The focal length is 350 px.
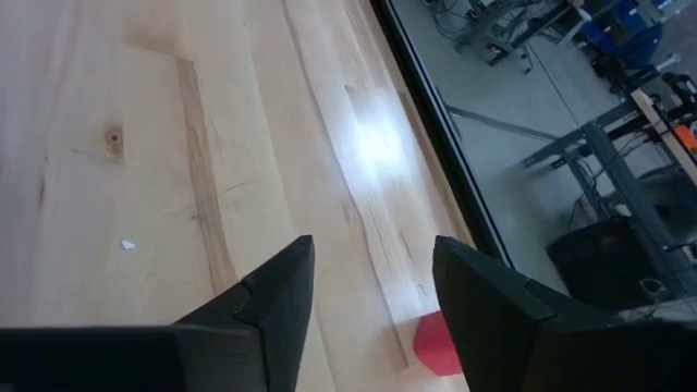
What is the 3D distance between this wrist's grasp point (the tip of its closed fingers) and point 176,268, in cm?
11.1

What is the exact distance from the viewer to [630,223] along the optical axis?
2.049 meters

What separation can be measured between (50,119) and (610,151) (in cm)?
277.3

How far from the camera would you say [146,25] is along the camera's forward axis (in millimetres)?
223

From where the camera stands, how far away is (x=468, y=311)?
83mm

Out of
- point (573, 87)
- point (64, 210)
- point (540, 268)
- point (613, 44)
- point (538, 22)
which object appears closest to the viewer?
point (64, 210)

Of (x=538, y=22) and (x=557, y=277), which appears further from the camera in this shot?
(x=538, y=22)

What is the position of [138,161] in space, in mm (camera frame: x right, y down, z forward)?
(-107, -16, 182)

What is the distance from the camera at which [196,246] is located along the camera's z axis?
0.179m

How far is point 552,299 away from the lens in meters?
0.067

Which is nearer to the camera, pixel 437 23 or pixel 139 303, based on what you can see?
pixel 139 303

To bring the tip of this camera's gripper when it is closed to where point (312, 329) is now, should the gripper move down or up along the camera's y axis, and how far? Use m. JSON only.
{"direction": "down", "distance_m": 0.057}

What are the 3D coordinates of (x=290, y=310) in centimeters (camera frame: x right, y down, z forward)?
(-1.2, 2.5, 7.5)

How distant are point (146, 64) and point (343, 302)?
0.185 meters

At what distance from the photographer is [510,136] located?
2722 mm

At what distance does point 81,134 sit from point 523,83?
405.2cm

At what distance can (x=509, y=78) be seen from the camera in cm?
337.1

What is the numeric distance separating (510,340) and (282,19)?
31.6 centimetres

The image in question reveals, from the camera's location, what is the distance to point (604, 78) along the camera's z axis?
207.40 inches

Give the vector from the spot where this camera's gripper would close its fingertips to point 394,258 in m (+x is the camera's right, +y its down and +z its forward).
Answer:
(0.024, 0.029, 0.150)

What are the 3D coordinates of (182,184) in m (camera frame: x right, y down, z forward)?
(-0.088, -0.005, 0.190)

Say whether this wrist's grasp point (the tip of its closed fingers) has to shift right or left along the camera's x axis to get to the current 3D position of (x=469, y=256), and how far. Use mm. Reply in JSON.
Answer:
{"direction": "right", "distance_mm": 21}

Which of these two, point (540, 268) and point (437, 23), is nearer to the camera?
point (540, 268)

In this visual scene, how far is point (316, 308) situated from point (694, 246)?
2.729 m

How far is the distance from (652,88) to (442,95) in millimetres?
1518

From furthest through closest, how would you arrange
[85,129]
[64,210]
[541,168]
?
[541,168], [85,129], [64,210]

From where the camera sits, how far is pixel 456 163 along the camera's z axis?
34.3 centimetres
